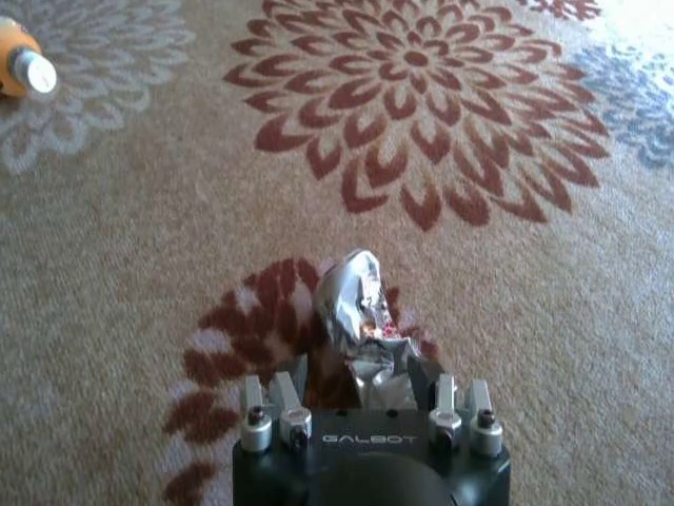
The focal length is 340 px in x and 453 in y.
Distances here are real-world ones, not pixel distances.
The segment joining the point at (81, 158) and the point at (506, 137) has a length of 50.9 centimetres.
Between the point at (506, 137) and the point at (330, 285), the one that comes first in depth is the point at (330, 285).
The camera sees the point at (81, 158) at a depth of 36.8 centimetres.
